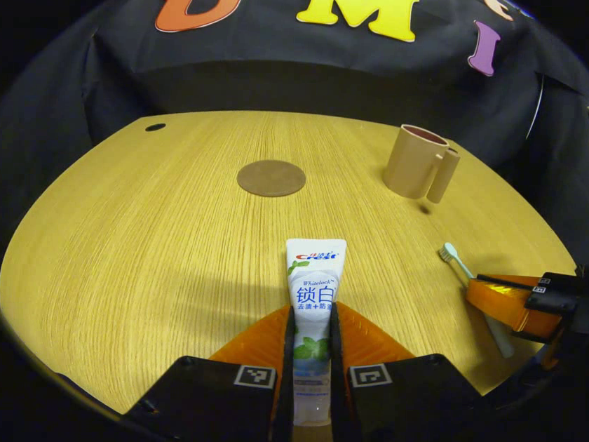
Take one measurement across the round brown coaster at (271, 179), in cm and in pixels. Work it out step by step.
Physical span ≈ 9.1 cm
Edges: (237, 178), (305, 178)
Span in the image = 305 - 237 = 68 px
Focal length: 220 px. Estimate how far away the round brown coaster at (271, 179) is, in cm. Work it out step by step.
Depth = focal length · physical span / span in the image = 220 · 9.1 / 68 = 29.4 cm
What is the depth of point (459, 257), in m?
0.219
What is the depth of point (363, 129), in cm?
51.9
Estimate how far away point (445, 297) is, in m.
0.175
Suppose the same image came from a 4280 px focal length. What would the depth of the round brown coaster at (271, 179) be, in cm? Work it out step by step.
Depth = focal length · physical span / span in the image = 4280 · 9.1 / 68 = 572.8 cm
